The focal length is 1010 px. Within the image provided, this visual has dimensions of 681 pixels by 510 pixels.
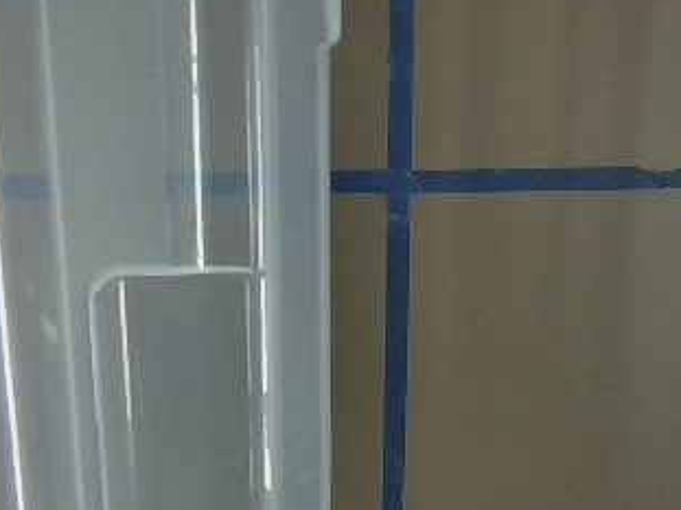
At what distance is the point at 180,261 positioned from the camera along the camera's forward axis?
1.391ft

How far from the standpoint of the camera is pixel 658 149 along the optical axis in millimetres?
419

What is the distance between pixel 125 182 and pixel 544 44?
6.99 inches

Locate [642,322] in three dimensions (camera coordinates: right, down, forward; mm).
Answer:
(134, 30, 444)

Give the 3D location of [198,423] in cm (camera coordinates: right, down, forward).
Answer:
(-6.1, 7.3, 44.8)

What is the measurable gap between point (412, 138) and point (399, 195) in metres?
0.025

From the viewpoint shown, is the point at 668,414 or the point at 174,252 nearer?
the point at 174,252

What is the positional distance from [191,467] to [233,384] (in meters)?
0.044

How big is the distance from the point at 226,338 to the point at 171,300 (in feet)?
0.092

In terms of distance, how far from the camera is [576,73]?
0.407 metres

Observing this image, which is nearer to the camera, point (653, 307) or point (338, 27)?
point (338, 27)

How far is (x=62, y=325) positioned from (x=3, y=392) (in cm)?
4.0

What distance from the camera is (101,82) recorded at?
0.399 meters

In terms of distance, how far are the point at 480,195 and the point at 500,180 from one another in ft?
0.034

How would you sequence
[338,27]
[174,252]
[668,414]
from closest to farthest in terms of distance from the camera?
[338,27]
[174,252]
[668,414]

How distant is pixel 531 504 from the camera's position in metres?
0.470

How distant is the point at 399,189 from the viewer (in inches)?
16.49

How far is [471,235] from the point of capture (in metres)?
0.427

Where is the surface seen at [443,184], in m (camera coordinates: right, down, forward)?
(0.043, -0.029, 0.419)

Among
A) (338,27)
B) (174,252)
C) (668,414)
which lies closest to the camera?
(338,27)

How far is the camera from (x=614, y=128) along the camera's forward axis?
0.415 metres

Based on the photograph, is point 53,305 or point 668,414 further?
point 668,414

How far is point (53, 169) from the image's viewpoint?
0.409m
